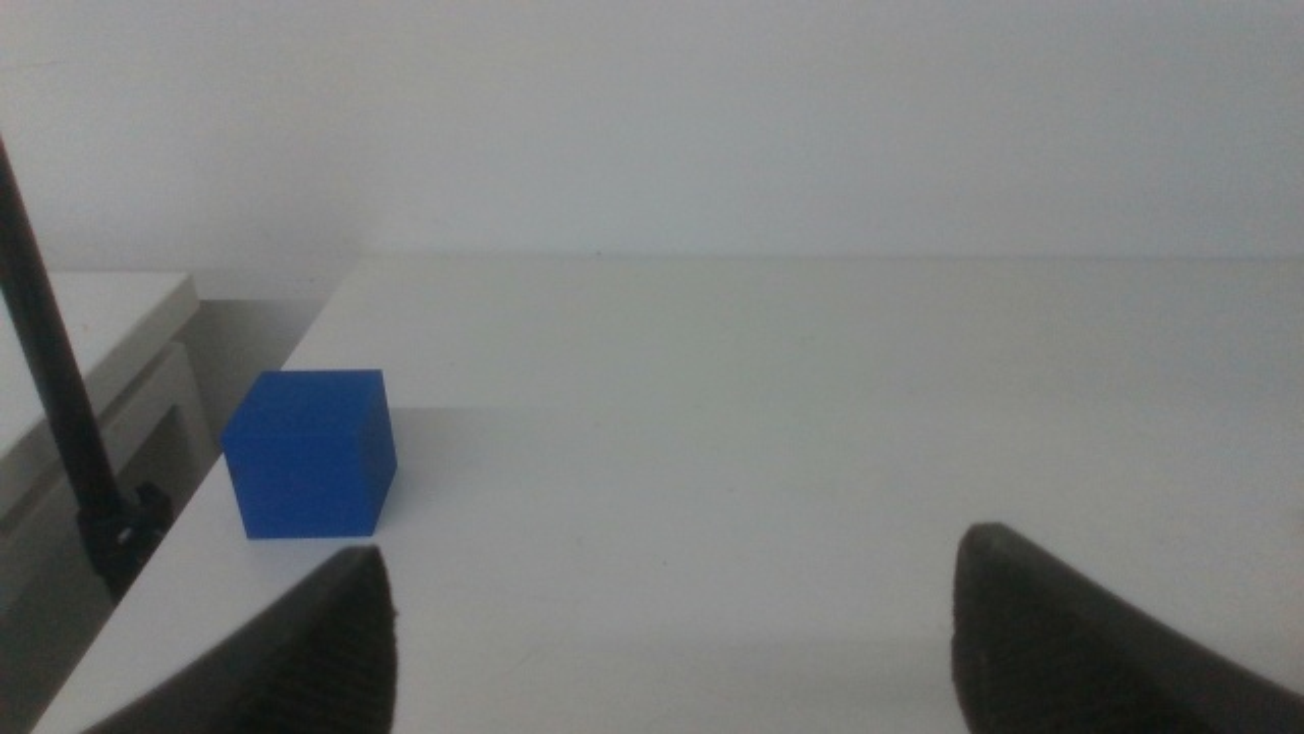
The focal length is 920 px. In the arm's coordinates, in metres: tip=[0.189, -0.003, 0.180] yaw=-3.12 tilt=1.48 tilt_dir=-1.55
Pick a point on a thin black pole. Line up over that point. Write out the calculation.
Thin black pole: pixel (49, 349)
Going straight down, the gripper lands: below the picture
Gap right in the picture ≈ -0.285 m
Gap up in the picture ≈ 0.302 m
Picture right, in the arm's axes = (cos(yaw), sin(yaw)) = (cos(-3.12), sin(-3.12)) = (-1.000, -0.022)
Picture up, in the arm's axes = (-sin(yaw), cos(yaw)) = (0.022, -1.000)
Move = gap right · picture right + gap up · picture up = -0.285 · (-1.000, -0.022) + 0.302 · (0.022, -1.000) = (0.292, -0.296) m
Target = tip + move = (0.189, -0.003) + (0.292, -0.296) = (0.481, -0.299) m
Length of the move = √(0.292² + (-0.296)²) = 0.416 m
Lined up before the move (within 0.02 m)? 0.416 ≥ 0.02, so no
